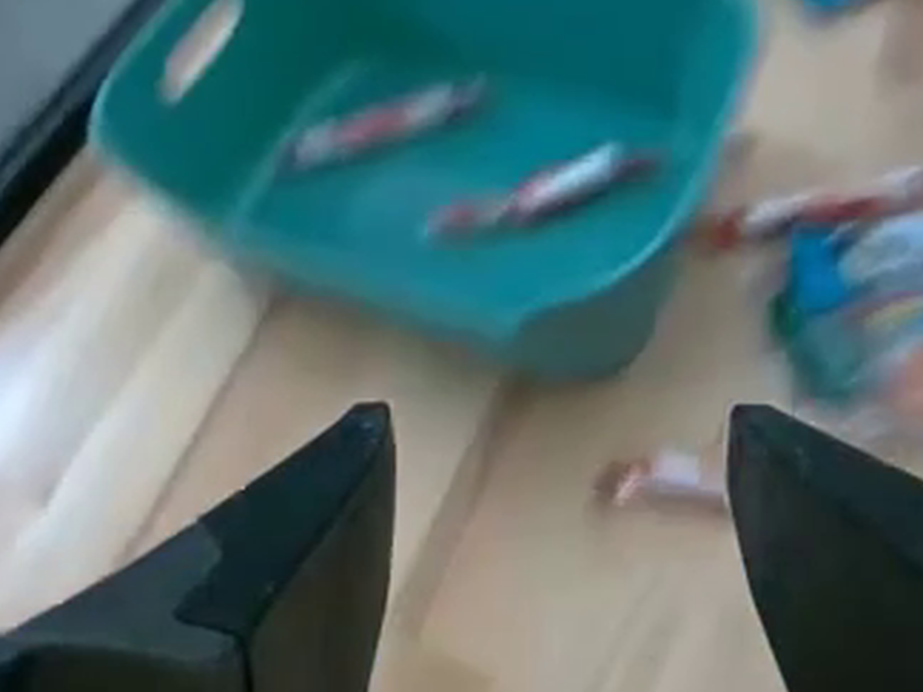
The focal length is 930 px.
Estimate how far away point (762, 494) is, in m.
0.095
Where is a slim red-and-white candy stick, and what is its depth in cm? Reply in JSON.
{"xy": [420, 112], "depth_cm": 37.5}
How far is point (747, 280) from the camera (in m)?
0.322
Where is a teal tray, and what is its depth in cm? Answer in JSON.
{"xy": [363, 4], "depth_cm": 38.4}
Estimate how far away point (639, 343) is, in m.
0.303
